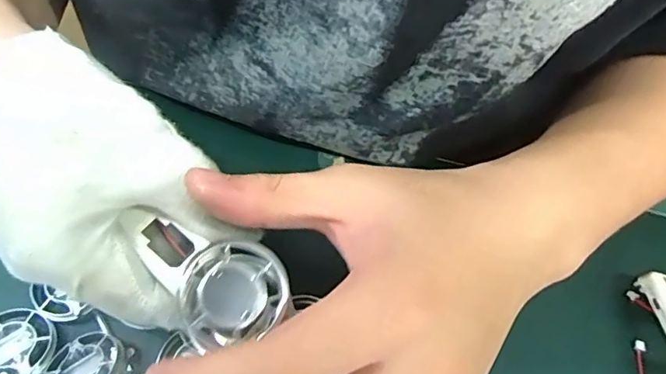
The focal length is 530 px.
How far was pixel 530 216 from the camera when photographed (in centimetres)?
20.7

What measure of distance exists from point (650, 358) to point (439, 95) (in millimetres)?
167

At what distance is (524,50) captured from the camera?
230 millimetres

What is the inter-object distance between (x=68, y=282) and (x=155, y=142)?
0.184ft

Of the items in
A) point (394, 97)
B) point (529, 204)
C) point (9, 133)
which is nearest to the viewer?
point (9, 133)

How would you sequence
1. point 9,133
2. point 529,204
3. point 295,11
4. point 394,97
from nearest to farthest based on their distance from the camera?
1. point 9,133
2. point 529,204
3. point 295,11
4. point 394,97

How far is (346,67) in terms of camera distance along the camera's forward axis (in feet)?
0.793

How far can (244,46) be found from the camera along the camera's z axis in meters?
0.262

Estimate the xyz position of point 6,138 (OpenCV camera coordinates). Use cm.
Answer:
(-11.5, -1.7, 17.5)

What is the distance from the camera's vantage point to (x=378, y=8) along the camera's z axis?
0.713 ft

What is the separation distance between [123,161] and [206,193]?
3.4 centimetres

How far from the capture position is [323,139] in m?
0.302

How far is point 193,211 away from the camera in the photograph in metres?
0.189

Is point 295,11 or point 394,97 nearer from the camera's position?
point 295,11

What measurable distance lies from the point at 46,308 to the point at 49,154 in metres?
0.108

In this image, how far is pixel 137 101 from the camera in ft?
0.609

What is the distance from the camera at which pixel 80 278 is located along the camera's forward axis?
17.2 cm

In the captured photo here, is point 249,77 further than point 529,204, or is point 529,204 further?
point 249,77

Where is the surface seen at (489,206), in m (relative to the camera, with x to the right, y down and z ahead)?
(0.057, 0.007, 0.203)

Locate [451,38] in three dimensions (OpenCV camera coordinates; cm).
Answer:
(4.8, -6.2, 22.4)

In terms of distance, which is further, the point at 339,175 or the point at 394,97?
the point at 394,97

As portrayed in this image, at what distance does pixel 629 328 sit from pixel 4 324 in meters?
0.312
